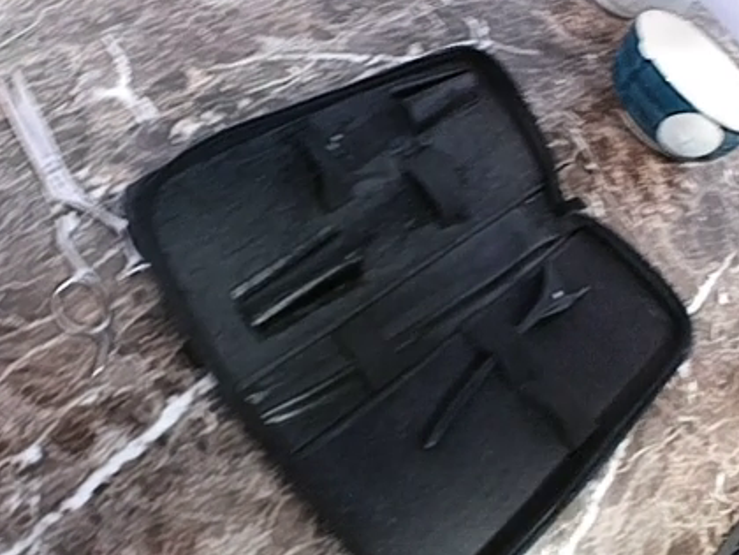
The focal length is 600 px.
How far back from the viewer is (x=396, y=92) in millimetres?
287

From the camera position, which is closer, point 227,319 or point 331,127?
point 227,319

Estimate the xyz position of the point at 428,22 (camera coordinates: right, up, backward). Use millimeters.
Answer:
(41, 170, -378)

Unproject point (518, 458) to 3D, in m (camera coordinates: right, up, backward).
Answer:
(0.062, -0.074, -0.238)

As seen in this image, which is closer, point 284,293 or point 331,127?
point 284,293

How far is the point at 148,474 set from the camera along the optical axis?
0.678 feet

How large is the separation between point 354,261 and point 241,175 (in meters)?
0.059

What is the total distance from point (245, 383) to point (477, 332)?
104 mm

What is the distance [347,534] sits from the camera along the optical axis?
0.207m

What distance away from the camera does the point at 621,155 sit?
1.238 ft

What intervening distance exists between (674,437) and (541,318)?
0.362 ft

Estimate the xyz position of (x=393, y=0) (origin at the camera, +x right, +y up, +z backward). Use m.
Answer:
(0.019, 0.185, -0.378)

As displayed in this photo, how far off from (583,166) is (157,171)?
0.256m

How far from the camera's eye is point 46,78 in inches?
10.66

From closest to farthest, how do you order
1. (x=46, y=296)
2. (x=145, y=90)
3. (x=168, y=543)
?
(x=168, y=543)
(x=46, y=296)
(x=145, y=90)

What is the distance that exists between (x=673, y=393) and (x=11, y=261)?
13.24 inches

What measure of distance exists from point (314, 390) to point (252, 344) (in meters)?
0.030

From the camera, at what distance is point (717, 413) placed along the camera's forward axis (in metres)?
0.307

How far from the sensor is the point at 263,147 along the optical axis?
0.248 metres

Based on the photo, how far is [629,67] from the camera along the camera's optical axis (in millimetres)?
353

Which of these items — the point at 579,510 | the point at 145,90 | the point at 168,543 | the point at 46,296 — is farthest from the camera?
the point at 145,90

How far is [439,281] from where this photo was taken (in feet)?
0.897

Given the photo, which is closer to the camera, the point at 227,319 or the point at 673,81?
the point at 227,319
